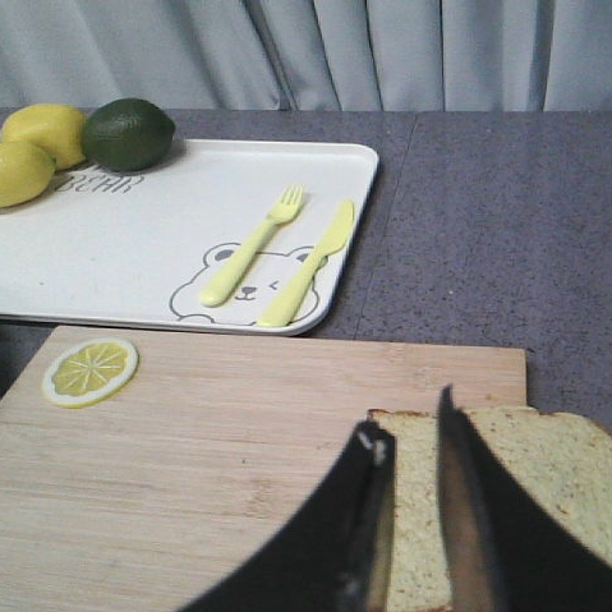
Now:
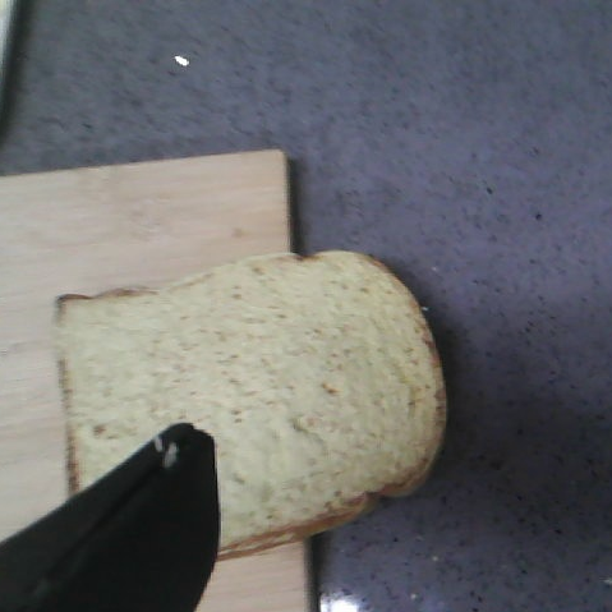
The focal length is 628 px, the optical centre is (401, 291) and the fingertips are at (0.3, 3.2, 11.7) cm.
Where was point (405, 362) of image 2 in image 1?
out of view
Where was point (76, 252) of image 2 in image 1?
[377, 389]
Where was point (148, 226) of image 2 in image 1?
[426, 383]
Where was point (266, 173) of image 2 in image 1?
[511, 362]
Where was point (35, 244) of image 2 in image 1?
[349, 382]
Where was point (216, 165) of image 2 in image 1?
[475, 352]
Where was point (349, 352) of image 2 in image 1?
[579, 486]
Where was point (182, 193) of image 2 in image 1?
[451, 365]
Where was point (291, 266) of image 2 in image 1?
[535, 417]
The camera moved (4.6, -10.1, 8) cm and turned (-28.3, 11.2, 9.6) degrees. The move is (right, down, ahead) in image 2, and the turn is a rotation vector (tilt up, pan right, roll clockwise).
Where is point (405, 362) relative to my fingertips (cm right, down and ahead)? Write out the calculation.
Same point in image 1: out of view, so can't triangulate
Estimated depth ≈ 25.2 cm
Right of the camera = (x - centre x) × depth / focal length = (405 - 401) × 25.2 / 628 = 0.2 cm
Down from the camera = (y - centre y) × depth / focal length = (362 - 291) × 25.2 / 628 = 2.8 cm
From the fingertips = (right, down, depth) - fingertips = (0.2, 2.8, 25.2) - (0.3, 3.2, 11.7) = (-0.1, -0.4, 13.5) cm
Would closing now pinch that exact spot? no
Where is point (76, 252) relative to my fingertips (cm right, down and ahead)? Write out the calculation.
Same point in image 1: (377, 389)
Lens distortion: small
With the camera's turn undone = (377, 389) rotated by (28.3, -11.2, -9.6) degrees = (236, 83)
Disparity in y = 83 - 252 = -169 px
Pixels from centre = 83 - 291 = -208 px
Depth = (focal length × move down - pixels from centre × move ahead) / disparity = (628 × (-10.1) - (-208) × 8) / (-169) = (-6342.8 - (-1664)) / (-169) = -4678.8 / (-169) = 27.7 cm
Right of the camera = (x - centre x) × depth / focal length = (76 - 401) × 27.7 / 628 = -14.3 cm
Down from the camera = (y - centre y) × depth / focal length = (252 - 291) × 27.7 / 628 = -1.7 cm
From the fingertips = (right, down, depth) - fingertips = (-14.3, -1.7, 27.7) - (0.3, 3.2, 11.7) = (-14.6, -4.9, 16.0) cm
Would closing now pinch that exact spot? no
